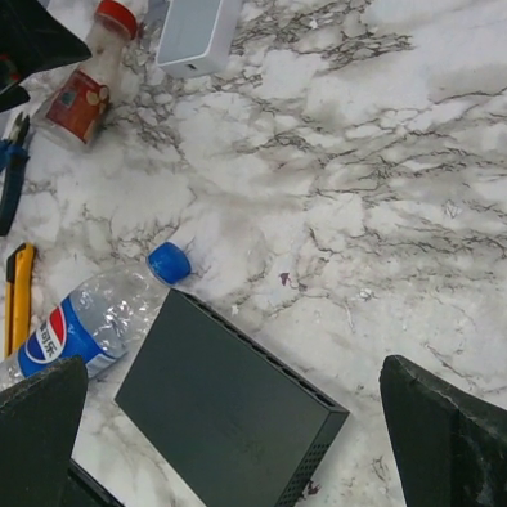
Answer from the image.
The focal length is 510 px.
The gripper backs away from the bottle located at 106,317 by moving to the right.
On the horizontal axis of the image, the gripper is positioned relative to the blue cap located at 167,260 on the right.
